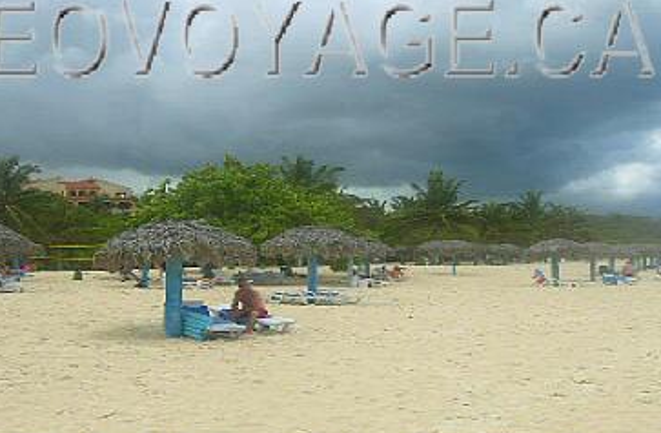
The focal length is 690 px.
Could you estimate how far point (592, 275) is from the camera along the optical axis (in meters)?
31.2

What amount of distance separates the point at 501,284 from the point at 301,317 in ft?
50.3

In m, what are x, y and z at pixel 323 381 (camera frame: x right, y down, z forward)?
(-0.08, 1.84, 7.58)

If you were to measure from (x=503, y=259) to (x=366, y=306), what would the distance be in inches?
1628

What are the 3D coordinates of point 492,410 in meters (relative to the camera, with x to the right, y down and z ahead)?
(1.50, 1.80, 6.38)

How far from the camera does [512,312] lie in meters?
15.9

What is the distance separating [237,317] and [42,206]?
105 feet

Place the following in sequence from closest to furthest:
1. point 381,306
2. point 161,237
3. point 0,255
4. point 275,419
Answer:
point 275,419 < point 161,237 < point 381,306 < point 0,255

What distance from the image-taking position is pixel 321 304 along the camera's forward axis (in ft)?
56.3

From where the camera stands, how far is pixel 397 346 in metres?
10.3

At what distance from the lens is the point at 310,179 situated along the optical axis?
40639 mm

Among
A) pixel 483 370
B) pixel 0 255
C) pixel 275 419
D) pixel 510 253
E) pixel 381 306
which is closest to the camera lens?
pixel 275 419

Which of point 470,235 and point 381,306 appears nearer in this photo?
point 381,306

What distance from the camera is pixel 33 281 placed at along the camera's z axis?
26.1 m

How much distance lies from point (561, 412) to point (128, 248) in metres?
7.02

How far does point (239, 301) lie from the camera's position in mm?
11147

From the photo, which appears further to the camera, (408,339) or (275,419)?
(408,339)

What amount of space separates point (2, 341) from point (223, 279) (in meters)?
15.5

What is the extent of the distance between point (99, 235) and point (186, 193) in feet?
43.5

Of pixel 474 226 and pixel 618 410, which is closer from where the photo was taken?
pixel 618 410

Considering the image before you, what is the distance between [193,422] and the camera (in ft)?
18.7

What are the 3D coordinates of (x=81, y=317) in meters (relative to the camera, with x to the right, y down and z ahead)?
(-5.00, 2.02, 13.42)

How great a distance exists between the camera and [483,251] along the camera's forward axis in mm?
44323
